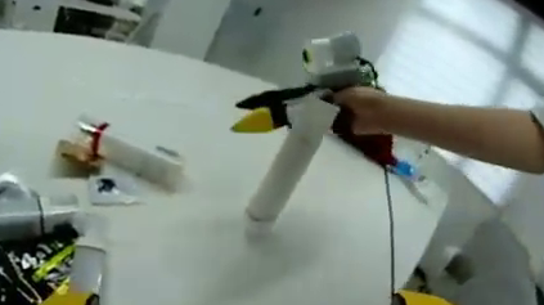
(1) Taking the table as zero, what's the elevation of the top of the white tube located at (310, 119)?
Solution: About 18.0 centimetres
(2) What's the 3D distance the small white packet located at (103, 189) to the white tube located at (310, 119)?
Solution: About 24.6 centimetres
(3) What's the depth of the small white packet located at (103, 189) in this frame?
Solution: About 29.1 centimetres
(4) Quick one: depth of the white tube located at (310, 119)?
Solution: About 26.8 centimetres
